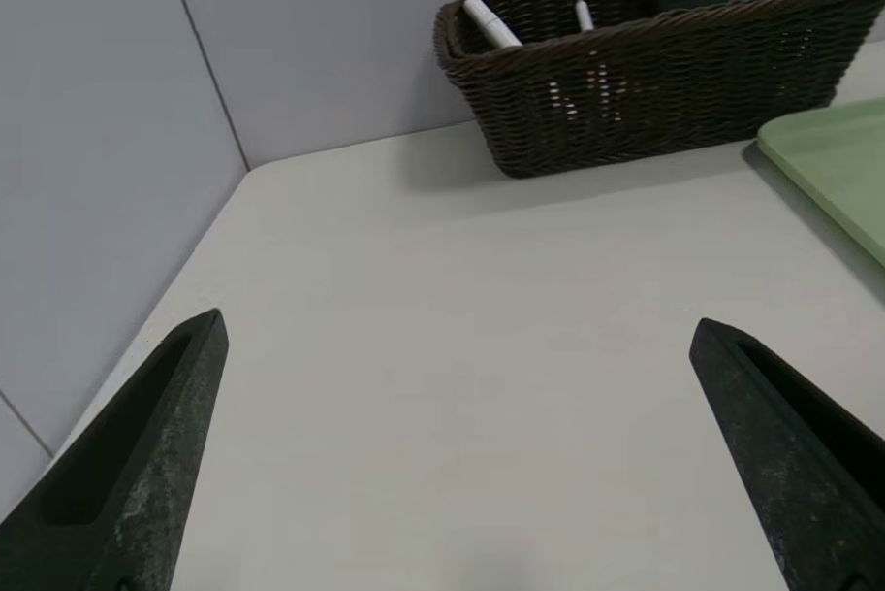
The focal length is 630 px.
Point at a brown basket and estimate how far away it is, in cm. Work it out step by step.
Position in the image: (645, 92)
Edge pixels: (458, 89), (835, 89)
Apparent size = 835 - 458 = 377 px
Actual size ~ 25.2 cm
Depth = focal length * actual size / apparent size = 630 * 25.2 / 377 = 42.1 cm
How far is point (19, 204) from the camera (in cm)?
34.6
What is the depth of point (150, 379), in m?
0.097
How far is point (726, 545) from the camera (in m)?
0.215
